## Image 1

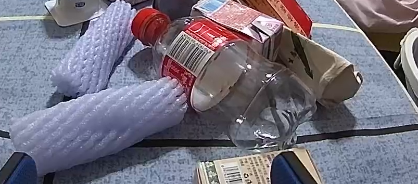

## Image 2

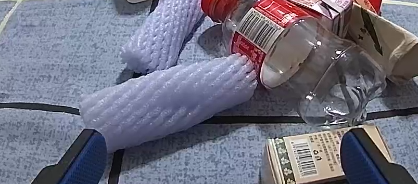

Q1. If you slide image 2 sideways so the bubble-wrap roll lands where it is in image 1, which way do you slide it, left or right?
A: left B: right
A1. A: left

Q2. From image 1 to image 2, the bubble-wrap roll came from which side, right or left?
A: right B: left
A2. B: left

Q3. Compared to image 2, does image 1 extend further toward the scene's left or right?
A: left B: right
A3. B: right

